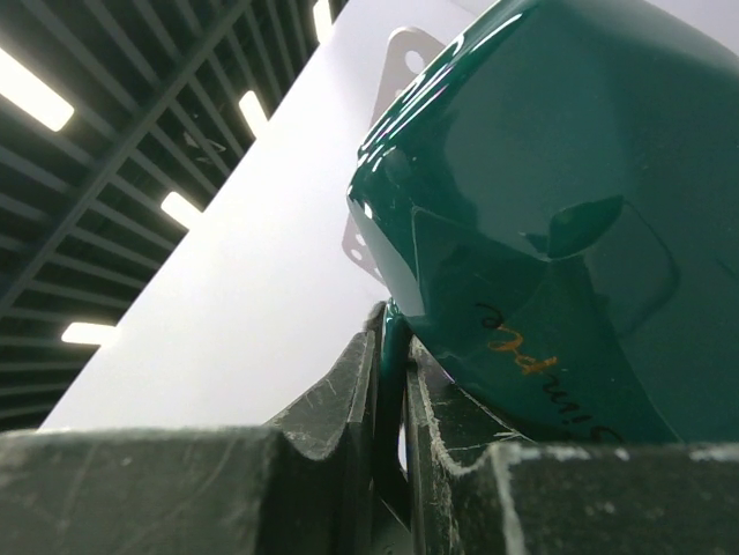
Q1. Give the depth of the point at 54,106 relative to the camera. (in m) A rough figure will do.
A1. 2.6

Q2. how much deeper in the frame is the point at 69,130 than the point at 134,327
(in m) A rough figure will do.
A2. 1.9

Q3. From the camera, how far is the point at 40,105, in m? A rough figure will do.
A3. 2.5

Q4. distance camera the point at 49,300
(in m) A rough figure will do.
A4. 3.0

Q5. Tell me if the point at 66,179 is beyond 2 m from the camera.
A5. yes

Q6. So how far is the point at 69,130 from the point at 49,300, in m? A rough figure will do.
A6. 1.0

